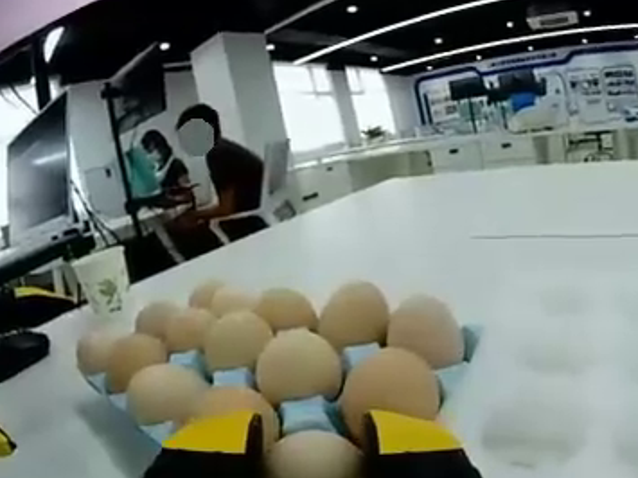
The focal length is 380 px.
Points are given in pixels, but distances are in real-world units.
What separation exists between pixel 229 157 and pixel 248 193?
22.4 centimetres

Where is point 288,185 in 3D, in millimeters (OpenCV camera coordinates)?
(-192, -334, 2377)

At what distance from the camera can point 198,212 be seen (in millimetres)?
2072

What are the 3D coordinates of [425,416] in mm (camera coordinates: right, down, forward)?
(40, 67, 128)

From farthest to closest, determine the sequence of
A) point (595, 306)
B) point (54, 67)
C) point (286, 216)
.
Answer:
point (54, 67)
point (286, 216)
point (595, 306)

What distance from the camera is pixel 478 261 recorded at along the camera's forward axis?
36.2cm

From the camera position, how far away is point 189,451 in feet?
0.235

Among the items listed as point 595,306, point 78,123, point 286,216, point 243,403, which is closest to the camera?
point 243,403

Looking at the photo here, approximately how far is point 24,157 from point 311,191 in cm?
302.9

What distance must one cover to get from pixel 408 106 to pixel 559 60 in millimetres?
2874

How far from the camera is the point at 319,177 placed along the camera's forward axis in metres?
3.476

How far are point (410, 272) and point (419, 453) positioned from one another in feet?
1.001

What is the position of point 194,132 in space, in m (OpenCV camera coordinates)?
(-0.674, -0.584, 1.937)

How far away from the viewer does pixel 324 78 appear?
213.13 inches

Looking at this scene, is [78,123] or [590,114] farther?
[78,123]

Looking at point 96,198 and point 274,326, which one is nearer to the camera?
point 274,326

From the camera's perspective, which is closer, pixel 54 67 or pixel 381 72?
pixel 54 67

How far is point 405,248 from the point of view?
0.460 m

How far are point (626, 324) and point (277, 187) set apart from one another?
2127 mm

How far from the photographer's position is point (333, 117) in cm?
558.1

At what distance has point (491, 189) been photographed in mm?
689

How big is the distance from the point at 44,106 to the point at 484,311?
829 mm

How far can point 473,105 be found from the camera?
205.21 inches
